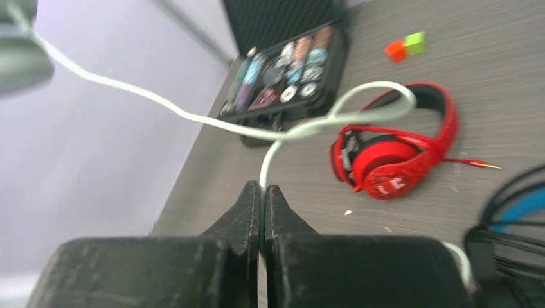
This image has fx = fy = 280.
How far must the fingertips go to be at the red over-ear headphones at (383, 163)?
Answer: The fingertips are 237 millimeters from the red over-ear headphones at (383, 163).
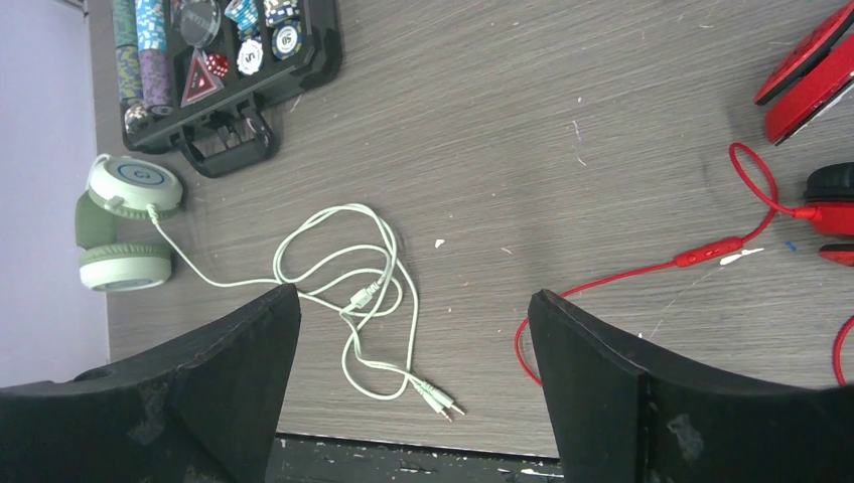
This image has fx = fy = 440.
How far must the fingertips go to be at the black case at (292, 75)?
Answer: The fingertips are 370 millimeters from the black case at (292, 75).
